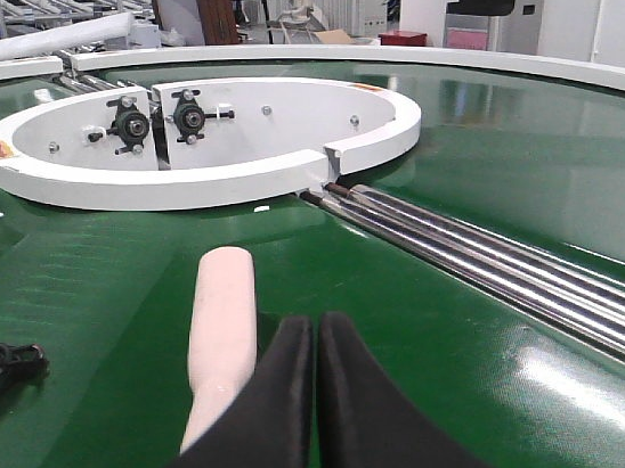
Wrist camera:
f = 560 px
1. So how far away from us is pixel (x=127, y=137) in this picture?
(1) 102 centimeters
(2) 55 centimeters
1
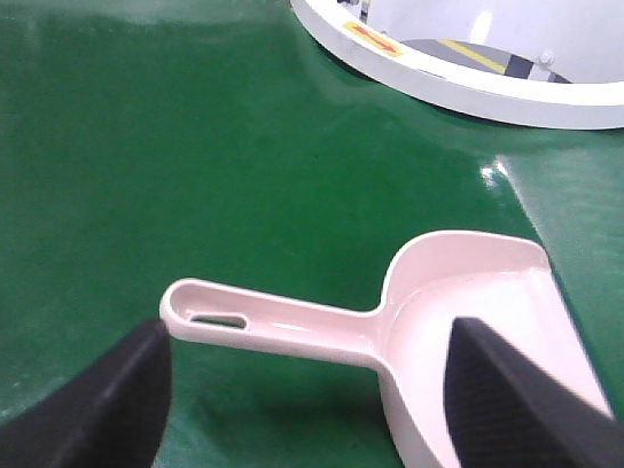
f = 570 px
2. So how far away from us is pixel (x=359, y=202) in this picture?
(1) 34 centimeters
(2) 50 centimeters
2
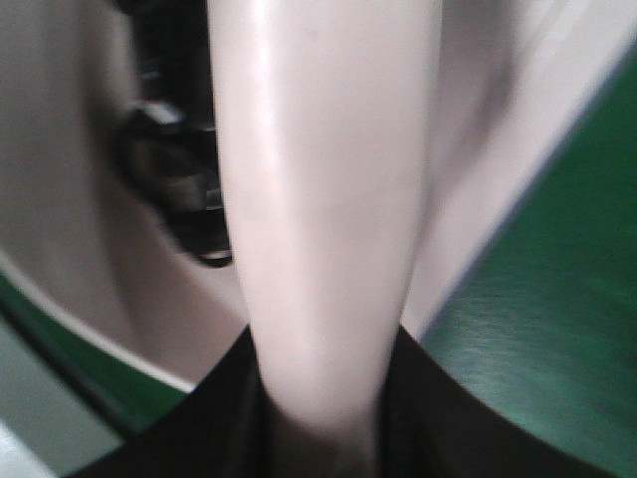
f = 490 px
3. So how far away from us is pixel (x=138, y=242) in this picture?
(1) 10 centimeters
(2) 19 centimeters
2
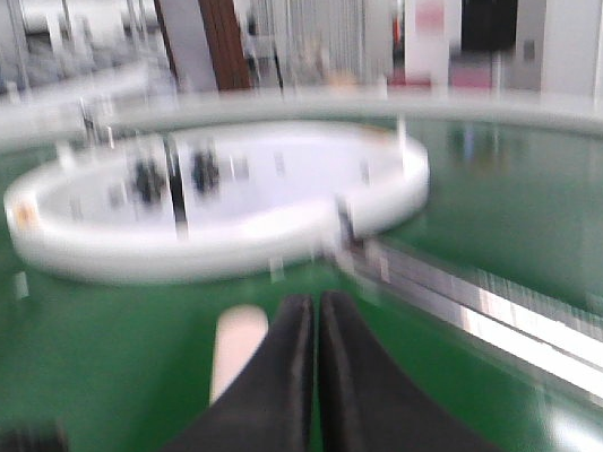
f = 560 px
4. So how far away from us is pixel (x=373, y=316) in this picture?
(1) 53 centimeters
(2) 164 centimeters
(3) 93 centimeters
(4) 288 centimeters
1
